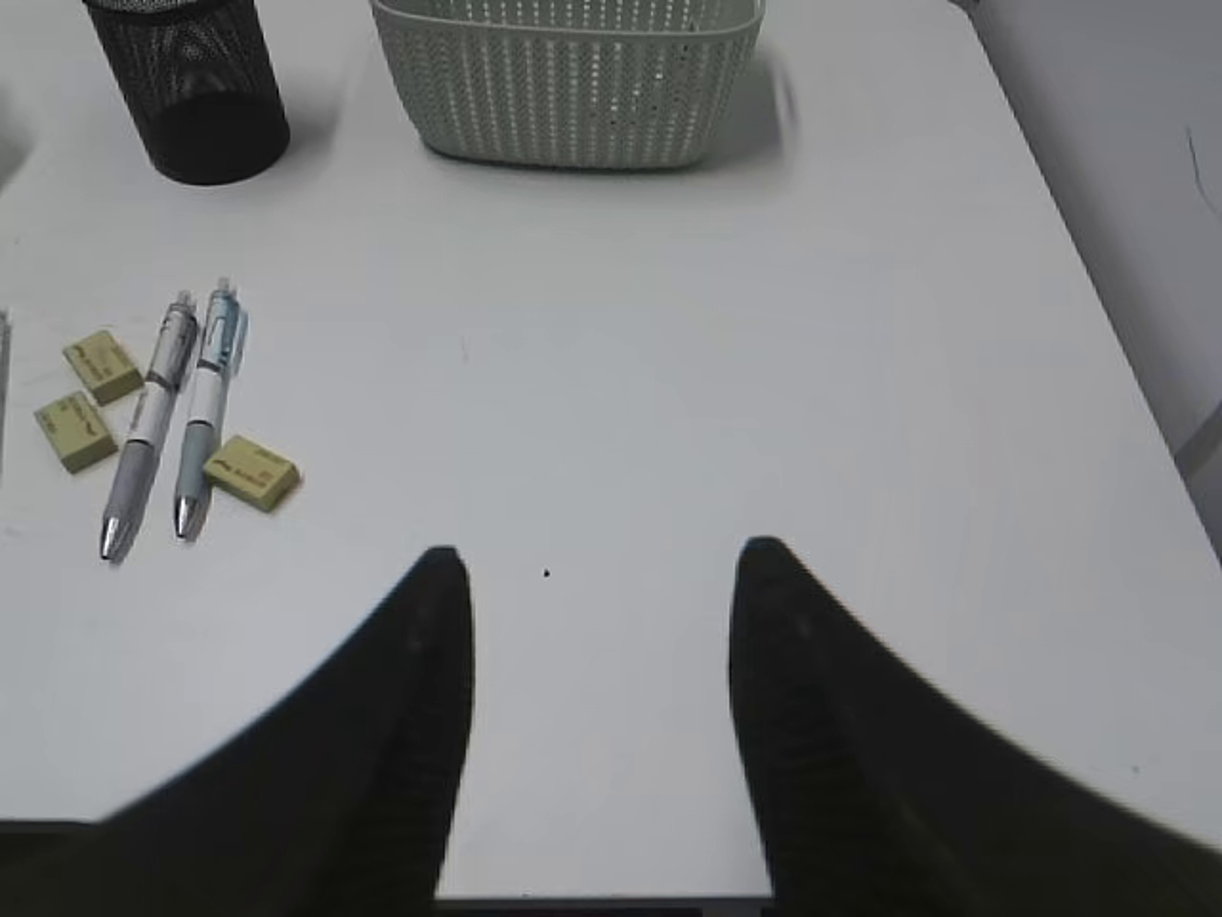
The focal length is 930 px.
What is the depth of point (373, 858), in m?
0.071
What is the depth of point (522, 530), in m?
0.378
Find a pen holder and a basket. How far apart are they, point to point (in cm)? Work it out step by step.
Pen holder: pixel (188, 58), depth ≈ 45.3 cm
Basket: pixel (569, 85), depth ≈ 46.4 cm
Difference across the image ≈ 18.2 cm
Depth difference = 46.4 - 45.3 = 1.1 cm
Straight-line distance = √(difference across the image² + depth difference²) = √(18.2² + 1.1²) = 18.2 cm
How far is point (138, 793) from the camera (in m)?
0.313
